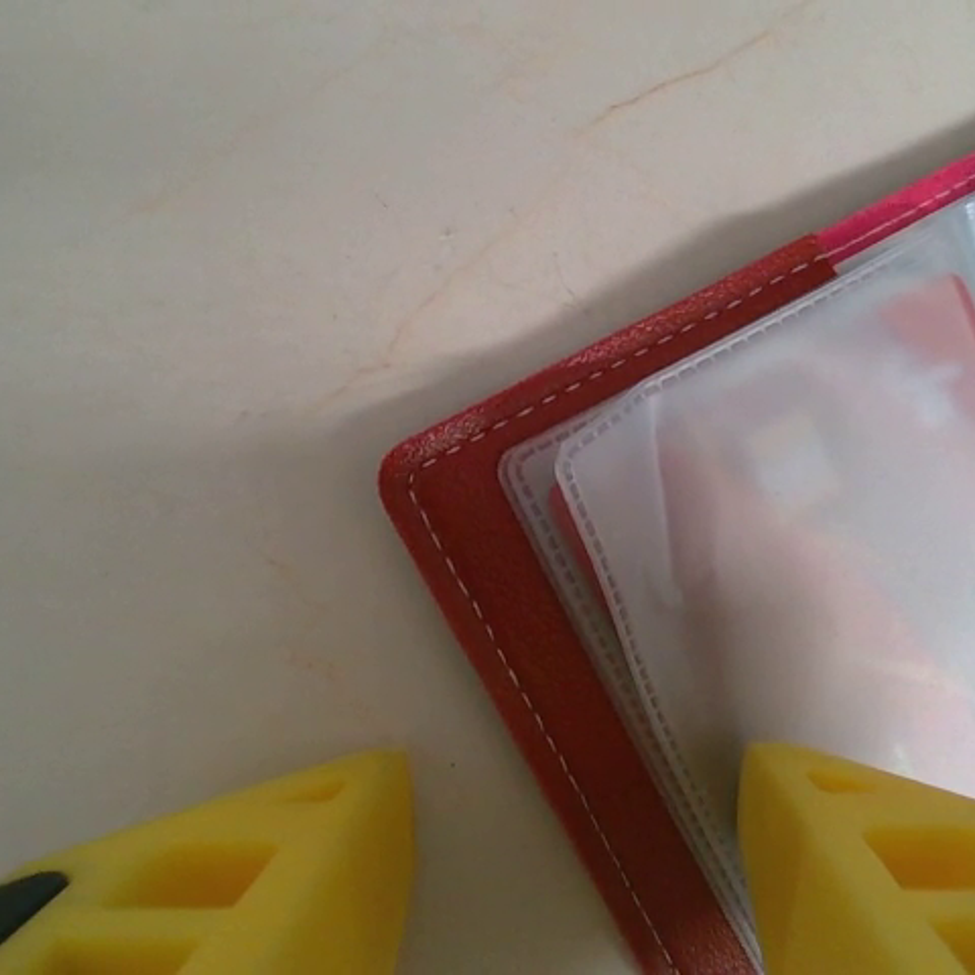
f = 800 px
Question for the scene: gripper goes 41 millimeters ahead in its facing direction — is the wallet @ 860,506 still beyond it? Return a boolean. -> false
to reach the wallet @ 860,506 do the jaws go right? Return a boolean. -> true
